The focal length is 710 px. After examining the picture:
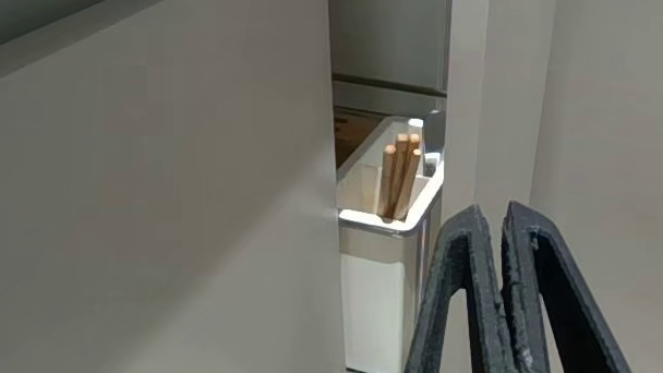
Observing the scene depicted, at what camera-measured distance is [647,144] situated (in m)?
0.715

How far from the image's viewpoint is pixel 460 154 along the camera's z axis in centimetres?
40.2

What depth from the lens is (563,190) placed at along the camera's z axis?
2.555 ft

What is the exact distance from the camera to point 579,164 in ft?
2.482

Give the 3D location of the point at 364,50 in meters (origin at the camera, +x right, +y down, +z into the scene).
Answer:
(0.035, -0.132, 0.718)

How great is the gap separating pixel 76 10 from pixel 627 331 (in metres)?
0.783

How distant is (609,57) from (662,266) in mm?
259

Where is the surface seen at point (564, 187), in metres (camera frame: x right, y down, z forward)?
(0.261, 0.000, 0.777)

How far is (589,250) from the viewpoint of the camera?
0.807m

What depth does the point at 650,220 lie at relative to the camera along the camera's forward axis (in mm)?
753

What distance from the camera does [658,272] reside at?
780mm

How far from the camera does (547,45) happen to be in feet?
2.112

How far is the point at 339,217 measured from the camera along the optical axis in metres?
0.497

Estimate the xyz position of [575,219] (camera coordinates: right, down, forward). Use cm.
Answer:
(28.1, 3.8, 79.3)
